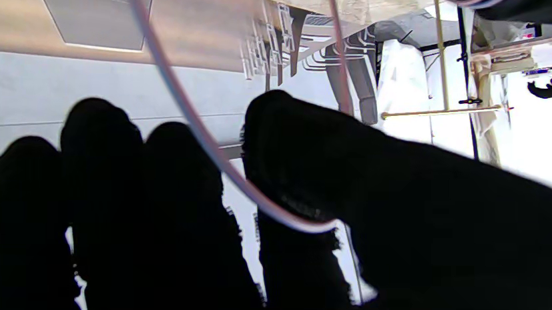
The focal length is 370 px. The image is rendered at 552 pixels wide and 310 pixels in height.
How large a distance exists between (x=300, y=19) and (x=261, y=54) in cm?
24.7

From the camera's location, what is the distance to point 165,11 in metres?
0.571

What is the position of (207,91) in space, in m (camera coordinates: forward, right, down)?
(0.653, -0.126, -0.118)

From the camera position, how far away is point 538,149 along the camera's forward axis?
11.267ft

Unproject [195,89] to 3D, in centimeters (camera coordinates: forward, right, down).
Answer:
(62.8, -14.4, -11.7)

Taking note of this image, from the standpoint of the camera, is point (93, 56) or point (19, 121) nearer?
point (19, 121)

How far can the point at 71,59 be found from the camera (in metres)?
0.446

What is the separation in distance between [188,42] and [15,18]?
0.280m

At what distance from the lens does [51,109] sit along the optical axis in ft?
1.386

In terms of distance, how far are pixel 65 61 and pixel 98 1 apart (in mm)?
102

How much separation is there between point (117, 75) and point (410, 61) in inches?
157.96

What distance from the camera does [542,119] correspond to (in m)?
3.293

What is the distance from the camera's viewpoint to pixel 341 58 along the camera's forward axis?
1.166 meters

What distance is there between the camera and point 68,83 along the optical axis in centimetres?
44.2

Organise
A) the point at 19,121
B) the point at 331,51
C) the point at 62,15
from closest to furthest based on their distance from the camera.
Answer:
1. the point at 19,121
2. the point at 62,15
3. the point at 331,51

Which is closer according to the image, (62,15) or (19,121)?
(19,121)

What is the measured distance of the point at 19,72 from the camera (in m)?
0.392

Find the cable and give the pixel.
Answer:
(298, 225)
